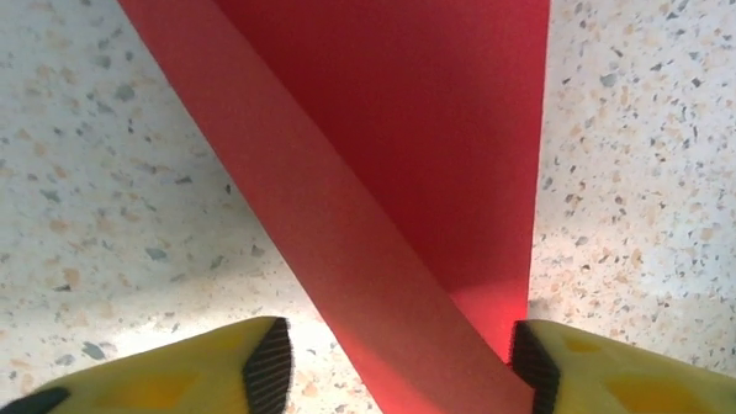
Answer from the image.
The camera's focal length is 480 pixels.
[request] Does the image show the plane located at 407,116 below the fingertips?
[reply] no
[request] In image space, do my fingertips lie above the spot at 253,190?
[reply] no
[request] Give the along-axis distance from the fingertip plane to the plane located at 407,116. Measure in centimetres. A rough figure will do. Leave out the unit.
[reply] 3
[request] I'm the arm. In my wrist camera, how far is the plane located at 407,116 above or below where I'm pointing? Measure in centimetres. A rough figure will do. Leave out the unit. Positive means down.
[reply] -3
